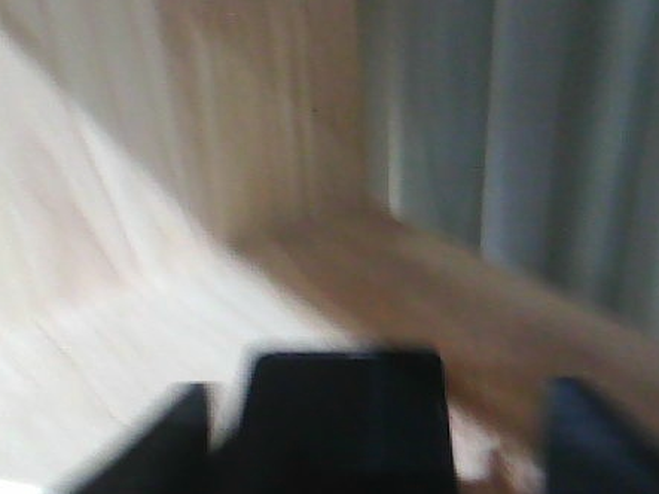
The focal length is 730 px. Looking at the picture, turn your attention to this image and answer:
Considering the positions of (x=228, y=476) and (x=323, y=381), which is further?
(x=228, y=476)

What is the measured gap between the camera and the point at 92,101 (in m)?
0.312

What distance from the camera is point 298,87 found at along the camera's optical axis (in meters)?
0.373

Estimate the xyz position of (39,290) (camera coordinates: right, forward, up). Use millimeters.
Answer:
(-122, 324, -19)

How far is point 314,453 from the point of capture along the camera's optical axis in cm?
18.3

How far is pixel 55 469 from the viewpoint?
0.275 metres

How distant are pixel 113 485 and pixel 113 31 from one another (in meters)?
0.260

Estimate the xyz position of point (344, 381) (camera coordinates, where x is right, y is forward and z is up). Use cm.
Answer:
(0.4, 20.7, -3.8)

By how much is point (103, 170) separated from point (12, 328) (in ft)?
0.251

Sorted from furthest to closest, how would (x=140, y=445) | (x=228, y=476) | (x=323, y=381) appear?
(x=228, y=476)
(x=323, y=381)
(x=140, y=445)

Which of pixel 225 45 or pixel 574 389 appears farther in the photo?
pixel 225 45

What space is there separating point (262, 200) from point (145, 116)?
7.7cm

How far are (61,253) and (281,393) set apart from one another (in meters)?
0.155

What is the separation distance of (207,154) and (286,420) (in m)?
0.184

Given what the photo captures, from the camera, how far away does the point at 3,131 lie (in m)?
0.295

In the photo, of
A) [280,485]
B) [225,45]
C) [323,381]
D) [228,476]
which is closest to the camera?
[280,485]

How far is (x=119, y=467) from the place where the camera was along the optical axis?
8.8cm

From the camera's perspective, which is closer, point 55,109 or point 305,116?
point 55,109

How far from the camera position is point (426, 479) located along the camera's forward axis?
0.202 metres

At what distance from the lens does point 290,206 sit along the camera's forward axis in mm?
395

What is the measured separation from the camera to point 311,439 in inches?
7.42

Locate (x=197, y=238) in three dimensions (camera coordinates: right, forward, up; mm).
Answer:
(-64, 363, 4)

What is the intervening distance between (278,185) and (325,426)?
209 millimetres
